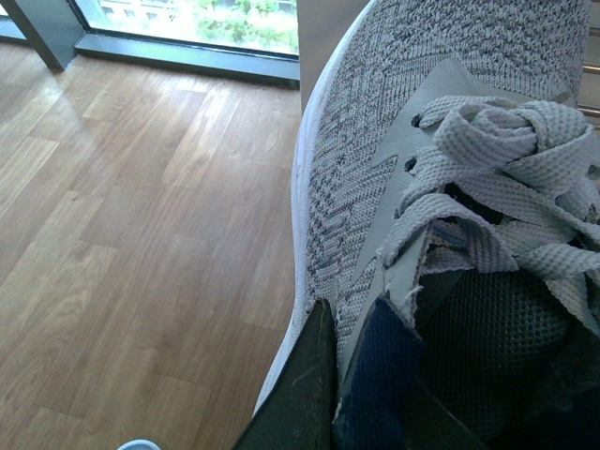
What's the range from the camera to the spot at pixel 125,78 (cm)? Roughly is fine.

Estimated at 110 centimeters.

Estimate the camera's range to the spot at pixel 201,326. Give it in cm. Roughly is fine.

Around 70 centimeters.

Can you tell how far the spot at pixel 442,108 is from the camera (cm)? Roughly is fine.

9 centimeters or so.

